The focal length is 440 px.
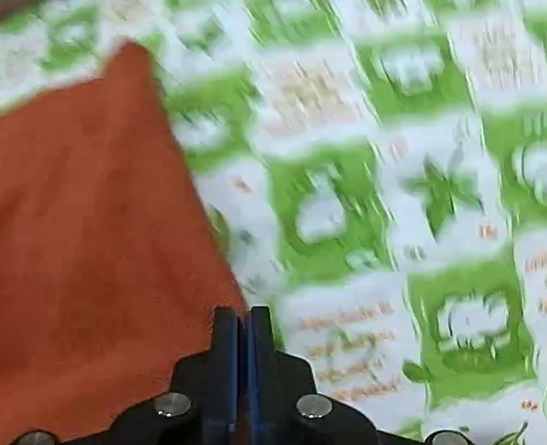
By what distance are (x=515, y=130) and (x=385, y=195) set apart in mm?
46

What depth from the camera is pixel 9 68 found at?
0.197 m

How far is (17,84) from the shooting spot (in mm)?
192

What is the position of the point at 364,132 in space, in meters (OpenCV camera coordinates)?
(0.027, -0.026, 0.126)

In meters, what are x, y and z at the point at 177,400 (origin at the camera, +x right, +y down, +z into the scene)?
(-0.018, 0.035, 0.080)

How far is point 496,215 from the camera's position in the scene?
0.109 metres

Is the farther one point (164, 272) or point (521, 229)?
point (164, 272)

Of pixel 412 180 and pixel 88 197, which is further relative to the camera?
pixel 88 197

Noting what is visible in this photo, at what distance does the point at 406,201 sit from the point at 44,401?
0.437 feet

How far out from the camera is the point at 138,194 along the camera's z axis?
13.9cm

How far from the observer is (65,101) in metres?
0.169

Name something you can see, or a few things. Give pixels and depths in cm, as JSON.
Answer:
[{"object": "patterned bedsheet", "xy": [528, 178], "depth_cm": 11.0}]

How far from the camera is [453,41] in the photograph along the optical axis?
12.9 centimetres

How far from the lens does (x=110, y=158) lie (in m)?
0.146

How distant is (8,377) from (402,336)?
0.138 metres

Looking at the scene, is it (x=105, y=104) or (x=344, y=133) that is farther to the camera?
(x=105, y=104)

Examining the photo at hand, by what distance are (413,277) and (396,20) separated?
3.49 inches

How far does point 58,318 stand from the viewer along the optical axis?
13.6 centimetres
